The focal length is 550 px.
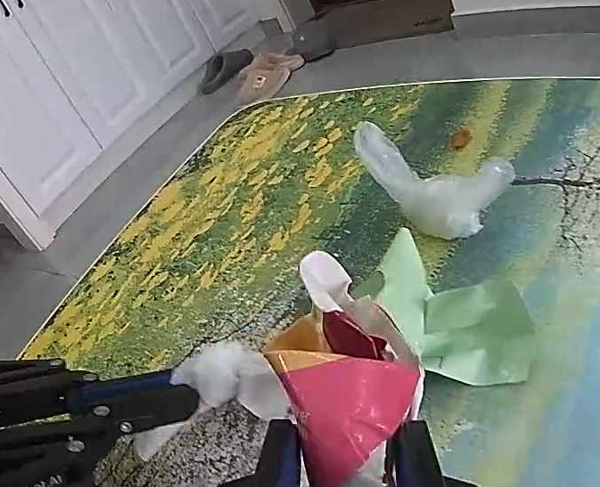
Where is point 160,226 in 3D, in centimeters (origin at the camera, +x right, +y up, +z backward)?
(-11.7, 1.5, -45.2)

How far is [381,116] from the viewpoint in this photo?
0.427 metres

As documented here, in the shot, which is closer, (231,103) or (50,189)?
(50,189)

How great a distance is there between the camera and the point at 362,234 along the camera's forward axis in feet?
1.073

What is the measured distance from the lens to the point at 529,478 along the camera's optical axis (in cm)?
17.6

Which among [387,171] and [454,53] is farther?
[454,53]

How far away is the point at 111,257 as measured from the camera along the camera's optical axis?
45.6 cm

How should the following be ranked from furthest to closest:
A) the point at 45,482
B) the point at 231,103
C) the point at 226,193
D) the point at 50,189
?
the point at 231,103
the point at 50,189
the point at 226,193
the point at 45,482

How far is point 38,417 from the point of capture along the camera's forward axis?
23.9cm

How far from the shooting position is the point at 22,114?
5.581 feet

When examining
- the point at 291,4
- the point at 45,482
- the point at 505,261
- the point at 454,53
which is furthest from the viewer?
the point at 291,4

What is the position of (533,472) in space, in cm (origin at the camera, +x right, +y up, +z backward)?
(8.6, -8.4, -17.7)

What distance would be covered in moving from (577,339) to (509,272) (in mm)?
54

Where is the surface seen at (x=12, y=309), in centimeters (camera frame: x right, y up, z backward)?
(-95.7, -19.5, -163.0)

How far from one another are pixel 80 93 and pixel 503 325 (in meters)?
1.973

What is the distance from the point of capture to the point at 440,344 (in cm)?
22.9

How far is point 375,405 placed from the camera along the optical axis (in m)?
0.113

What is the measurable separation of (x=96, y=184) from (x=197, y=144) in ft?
1.460

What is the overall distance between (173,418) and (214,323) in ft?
0.289

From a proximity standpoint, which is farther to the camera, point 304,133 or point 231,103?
point 231,103

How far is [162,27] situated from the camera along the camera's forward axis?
212.9 cm

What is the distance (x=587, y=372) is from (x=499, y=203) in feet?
0.403

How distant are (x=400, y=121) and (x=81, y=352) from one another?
0.292 metres
